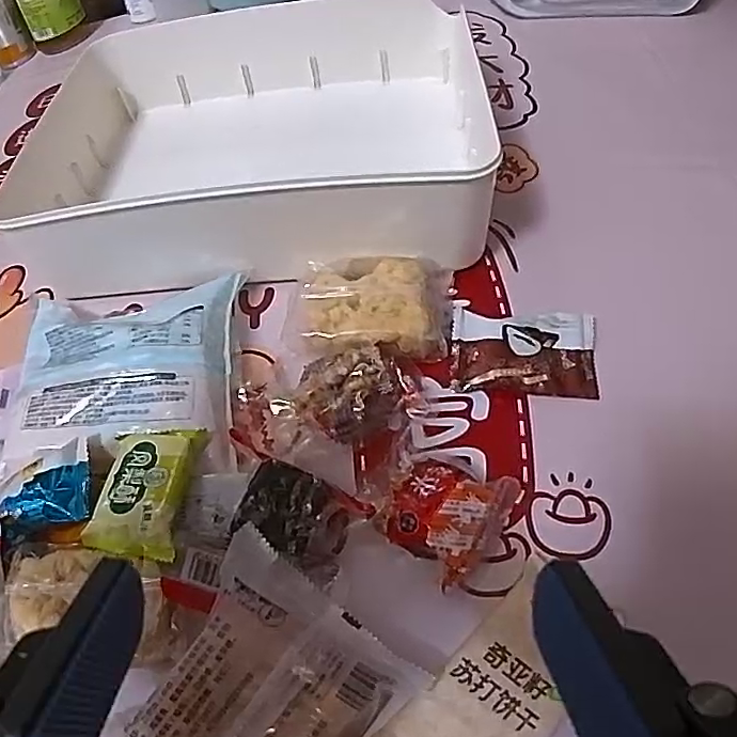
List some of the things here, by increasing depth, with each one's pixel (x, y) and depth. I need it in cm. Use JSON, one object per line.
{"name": "clear plastic snack package", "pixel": [435, 510], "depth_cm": 27.7}
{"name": "clear plastic snack package", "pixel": [42, 583], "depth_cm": 28.6}
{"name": "green snack packet", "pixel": [141, 497], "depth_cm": 28.9}
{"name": "clear plastic snack package", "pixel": [307, 520], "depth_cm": 29.2}
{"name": "clear plastic snack package", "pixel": [358, 393], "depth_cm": 32.4}
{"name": "clear plastic snack package", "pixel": [166, 363], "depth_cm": 33.8}
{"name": "clear plastic snack package", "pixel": [401, 303], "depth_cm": 34.5}

